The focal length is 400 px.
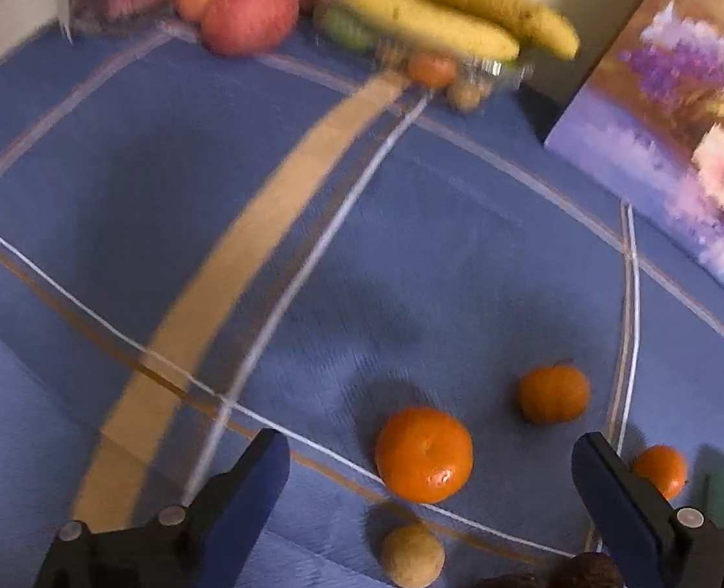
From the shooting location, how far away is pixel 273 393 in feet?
0.523

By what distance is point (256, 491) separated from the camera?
0.087 meters

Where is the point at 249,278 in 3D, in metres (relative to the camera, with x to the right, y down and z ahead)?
(-0.053, -0.008, 0.181)

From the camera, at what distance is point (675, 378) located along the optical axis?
212 mm

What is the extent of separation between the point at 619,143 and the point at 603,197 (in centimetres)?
5.0

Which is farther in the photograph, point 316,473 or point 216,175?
point 216,175

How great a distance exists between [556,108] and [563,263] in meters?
0.213

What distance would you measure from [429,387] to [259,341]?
0.079 metres

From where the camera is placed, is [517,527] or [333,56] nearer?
[517,527]

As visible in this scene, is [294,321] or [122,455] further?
[294,321]

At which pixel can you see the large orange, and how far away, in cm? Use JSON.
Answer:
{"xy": [424, 455], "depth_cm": 13.5}

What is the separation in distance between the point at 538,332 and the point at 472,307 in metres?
0.042

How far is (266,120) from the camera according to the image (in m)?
0.232

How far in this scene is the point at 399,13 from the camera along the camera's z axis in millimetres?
237

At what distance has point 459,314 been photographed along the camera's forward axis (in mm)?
196

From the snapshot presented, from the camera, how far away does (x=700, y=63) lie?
0.185 m

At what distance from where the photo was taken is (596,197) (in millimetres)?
279

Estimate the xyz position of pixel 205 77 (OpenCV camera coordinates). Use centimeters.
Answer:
(-11.9, -15.6, 24.3)
